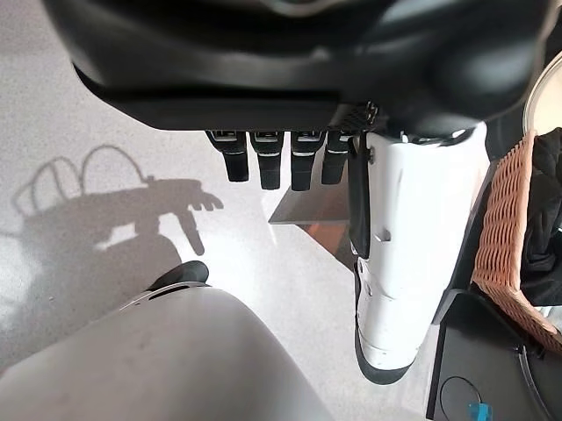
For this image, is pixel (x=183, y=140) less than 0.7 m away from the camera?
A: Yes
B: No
A: Yes
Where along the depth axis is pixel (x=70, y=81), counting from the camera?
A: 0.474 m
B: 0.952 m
A: 0.474 m
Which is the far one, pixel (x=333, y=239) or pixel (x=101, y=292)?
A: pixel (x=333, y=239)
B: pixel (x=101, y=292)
A: pixel (x=333, y=239)
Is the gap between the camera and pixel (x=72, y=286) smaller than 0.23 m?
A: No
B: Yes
A: No
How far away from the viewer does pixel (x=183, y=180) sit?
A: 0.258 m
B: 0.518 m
B: 0.518 m
